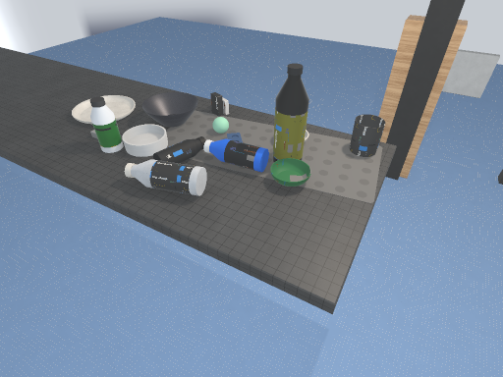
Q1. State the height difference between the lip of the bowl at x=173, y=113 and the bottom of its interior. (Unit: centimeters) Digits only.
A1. 5

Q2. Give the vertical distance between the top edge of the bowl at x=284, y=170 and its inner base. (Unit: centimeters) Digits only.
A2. 2

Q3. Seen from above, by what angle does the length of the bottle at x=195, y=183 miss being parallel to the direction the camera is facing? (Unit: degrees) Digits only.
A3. 76

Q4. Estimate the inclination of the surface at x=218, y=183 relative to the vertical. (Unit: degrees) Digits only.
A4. 90

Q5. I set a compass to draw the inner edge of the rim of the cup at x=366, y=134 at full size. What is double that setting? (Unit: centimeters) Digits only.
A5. 6

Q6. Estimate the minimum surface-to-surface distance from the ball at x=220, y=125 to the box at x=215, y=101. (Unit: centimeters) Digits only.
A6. 7

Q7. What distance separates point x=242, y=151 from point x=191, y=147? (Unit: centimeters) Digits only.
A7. 12

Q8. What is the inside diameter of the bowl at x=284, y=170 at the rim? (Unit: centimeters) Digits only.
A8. 8

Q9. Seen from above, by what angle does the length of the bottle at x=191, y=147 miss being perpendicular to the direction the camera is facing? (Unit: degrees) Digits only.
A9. 44

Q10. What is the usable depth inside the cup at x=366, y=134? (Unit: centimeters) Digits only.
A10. 7

